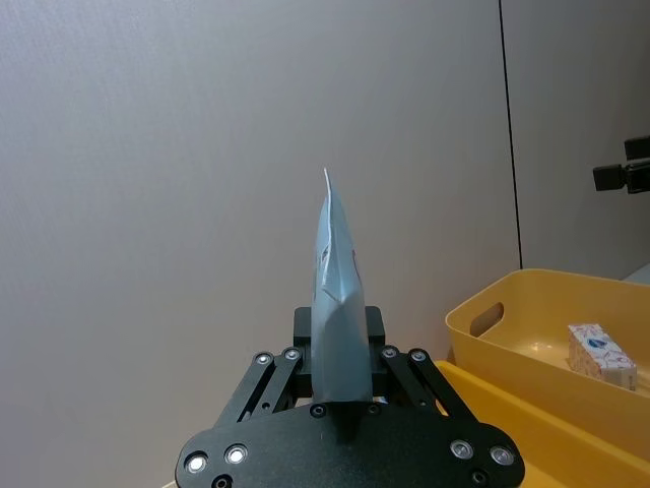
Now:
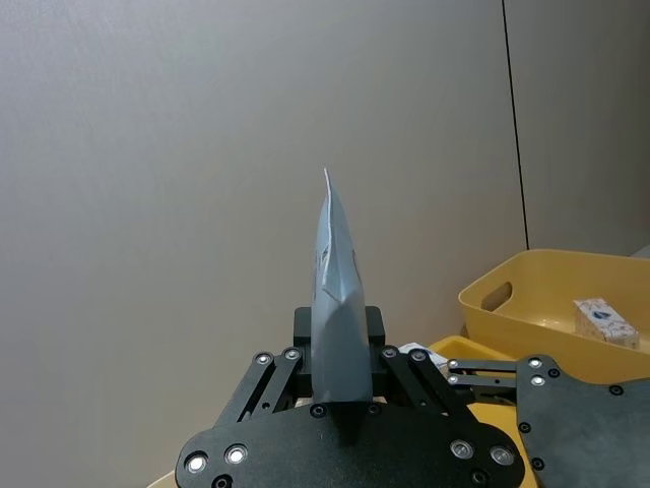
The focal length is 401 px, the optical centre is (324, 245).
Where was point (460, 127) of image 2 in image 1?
[451, 138]
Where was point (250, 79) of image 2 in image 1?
[218, 81]
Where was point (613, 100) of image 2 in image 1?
[615, 113]
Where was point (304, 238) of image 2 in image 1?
[276, 254]
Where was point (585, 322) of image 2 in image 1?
[579, 350]
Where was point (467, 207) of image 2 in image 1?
[457, 223]
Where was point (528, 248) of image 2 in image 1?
[521, 267]
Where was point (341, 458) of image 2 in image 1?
on the gripper
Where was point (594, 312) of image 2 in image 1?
[589, 340]
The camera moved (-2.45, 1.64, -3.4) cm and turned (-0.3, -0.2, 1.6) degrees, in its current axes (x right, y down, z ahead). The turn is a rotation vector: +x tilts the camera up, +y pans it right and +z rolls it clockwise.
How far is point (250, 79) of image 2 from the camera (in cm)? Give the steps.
Match in image 1: (218, 81)
Lens distortion: small
Corrected for the turn = (218, 81) rotated by (0.3, 0.2, -1.6) degrees = (215, 82)
Shift in x = 215 − 250 = -35 px
Pixels from centre = 215 − 324 = -109 px
Depth = (focal length × move right − pixels from centre × move ahead) ÷ shift = (401 × (-2.45) − (-109) × (-3.4)) ÷ (-35) = (-982.45 − 370.6) ÷ (-35) = -1353.05 ÷ (-35) = 38.7 cm
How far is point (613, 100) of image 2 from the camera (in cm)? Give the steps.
Match in image 1: (615, 113)
Lens distortion: small
Corrected for the turn = (615, 113) rotated by (0.3, 0.2, -1.6) degrees = (614, 102)
Shift in y = 102 − 100 = 2 px, too small to triangulate
Depth ≈ 67.0 cm
